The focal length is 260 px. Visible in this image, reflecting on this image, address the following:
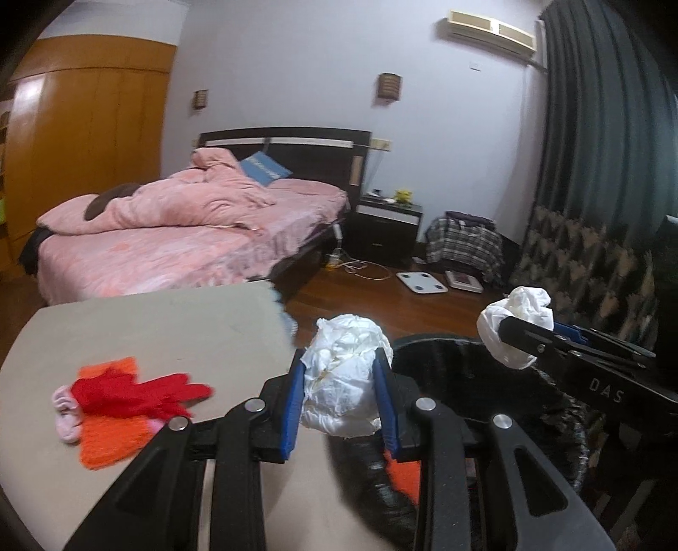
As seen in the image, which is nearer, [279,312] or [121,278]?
[279,312]

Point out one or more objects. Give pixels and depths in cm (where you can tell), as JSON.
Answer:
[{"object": "black trash bin", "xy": [500, 390], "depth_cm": 34.2}, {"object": "pink sock", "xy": [66, 418]}, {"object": "crumpled white paper wad", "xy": [343, 382], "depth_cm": 10.4}, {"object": "counter", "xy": [161, 326], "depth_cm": 33.6}, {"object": "orange cloth", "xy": [108, 437]}]

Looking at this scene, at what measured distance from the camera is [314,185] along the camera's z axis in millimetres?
1932

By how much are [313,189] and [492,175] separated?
1.49 metres

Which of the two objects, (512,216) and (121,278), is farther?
(512,216)

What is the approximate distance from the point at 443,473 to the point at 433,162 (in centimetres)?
225.2

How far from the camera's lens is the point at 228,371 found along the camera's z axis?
0.29 m

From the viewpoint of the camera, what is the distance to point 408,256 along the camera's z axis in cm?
189.2

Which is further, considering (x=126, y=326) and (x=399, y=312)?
(x=399, y=312)

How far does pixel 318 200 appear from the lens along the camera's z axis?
66.83 inches

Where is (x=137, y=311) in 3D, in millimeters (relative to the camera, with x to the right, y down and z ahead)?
(-353, 40, 352)

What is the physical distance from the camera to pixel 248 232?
3.181ft

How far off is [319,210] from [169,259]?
1.05 meters

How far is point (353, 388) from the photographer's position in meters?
0.10

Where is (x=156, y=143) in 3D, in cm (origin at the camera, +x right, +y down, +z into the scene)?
(-241.1, -192.1, 239.2)

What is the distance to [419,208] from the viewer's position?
1872mm

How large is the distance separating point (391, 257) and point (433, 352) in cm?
161.6

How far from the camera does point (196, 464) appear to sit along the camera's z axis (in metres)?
0.06
